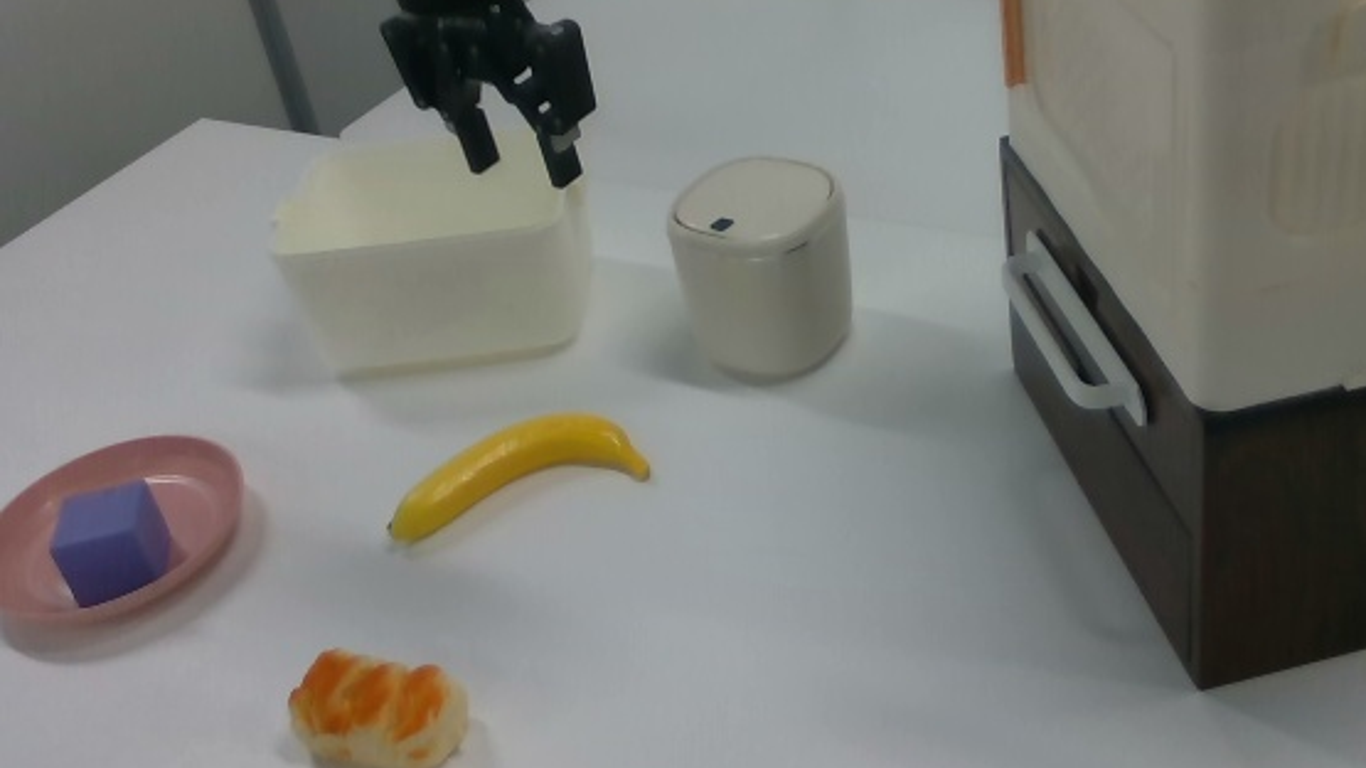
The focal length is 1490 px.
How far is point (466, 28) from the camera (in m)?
0.860
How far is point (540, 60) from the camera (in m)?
0.838
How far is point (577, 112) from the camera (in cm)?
86.2
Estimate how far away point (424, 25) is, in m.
0.880
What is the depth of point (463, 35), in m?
0.865
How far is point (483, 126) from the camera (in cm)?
93.5
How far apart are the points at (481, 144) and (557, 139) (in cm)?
8.1
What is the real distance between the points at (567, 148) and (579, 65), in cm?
5.6
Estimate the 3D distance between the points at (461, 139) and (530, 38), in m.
0.109
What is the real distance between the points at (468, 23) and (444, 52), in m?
0.027
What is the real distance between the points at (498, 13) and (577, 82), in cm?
5.9
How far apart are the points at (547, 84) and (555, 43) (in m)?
0.027
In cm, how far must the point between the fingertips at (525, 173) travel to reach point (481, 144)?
3.7
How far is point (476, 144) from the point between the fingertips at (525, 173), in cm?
3.8
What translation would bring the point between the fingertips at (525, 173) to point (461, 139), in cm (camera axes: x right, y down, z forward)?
-3.9, -2.1, -0.2
